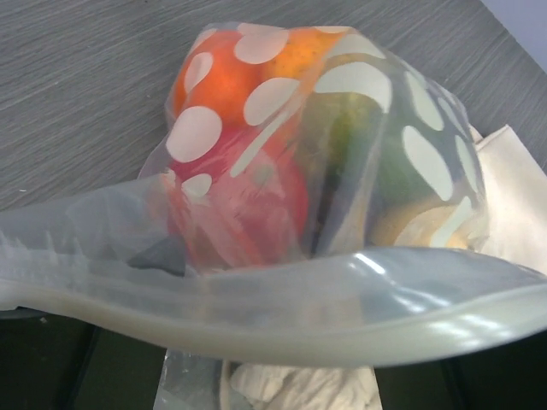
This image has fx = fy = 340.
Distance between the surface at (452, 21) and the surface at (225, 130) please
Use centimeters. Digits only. 41.6
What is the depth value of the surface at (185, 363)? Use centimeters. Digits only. 20.2
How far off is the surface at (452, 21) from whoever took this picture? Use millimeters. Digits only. 422
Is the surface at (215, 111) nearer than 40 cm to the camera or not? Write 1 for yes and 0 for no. 1
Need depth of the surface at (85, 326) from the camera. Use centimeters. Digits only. 6.8
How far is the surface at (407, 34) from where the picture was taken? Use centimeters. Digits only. 38.1
